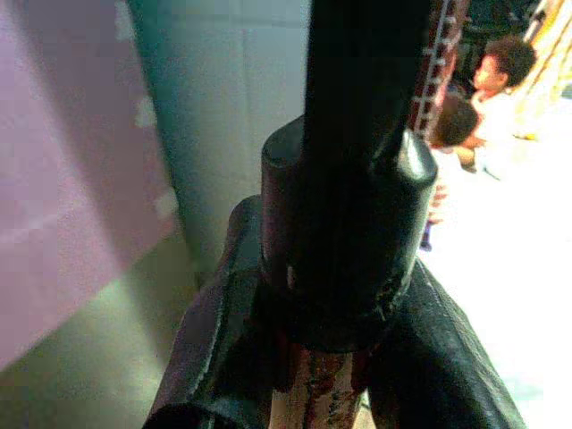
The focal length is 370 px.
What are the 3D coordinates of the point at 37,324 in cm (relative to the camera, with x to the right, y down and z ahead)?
(-26.9, 12.0, 39.2)

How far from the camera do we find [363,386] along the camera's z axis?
0.070m

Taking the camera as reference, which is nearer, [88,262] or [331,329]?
[331,329]

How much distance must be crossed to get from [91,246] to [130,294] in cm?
11.3

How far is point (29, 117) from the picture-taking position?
1.097 ft

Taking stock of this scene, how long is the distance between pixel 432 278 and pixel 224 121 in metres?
0.502

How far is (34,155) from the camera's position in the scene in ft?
1.135

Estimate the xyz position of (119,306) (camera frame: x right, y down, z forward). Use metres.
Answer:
(-0.232, 0.128, 0.500)

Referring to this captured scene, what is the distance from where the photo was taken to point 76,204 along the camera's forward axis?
1.308 ft

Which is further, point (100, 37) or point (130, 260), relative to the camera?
point (130, 260)

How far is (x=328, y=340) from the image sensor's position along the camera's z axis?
0.062 m

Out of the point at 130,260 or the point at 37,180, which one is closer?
the point at 37,180

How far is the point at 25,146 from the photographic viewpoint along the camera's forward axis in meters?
0.337

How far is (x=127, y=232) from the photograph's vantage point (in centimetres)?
47.7

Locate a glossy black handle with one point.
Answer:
(357, 134)

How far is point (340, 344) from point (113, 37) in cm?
43.8

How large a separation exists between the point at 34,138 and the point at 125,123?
10.8cm

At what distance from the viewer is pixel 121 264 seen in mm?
482
